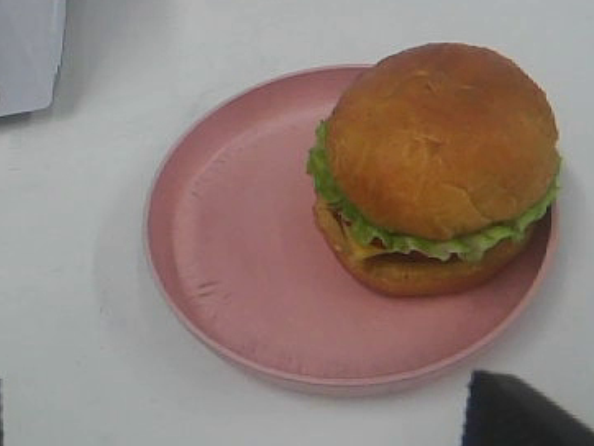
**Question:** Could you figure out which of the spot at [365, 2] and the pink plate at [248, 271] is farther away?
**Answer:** the spot at [365, 2]

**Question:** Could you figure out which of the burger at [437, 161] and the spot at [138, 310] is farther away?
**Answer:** the spot at [138, 310]

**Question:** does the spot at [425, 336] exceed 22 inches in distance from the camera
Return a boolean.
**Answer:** false

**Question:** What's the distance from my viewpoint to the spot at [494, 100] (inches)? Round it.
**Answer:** 14 inches

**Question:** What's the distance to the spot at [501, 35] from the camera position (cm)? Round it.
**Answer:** 53 centimetres

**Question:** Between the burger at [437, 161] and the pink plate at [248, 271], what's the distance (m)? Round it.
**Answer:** 0.12 metres

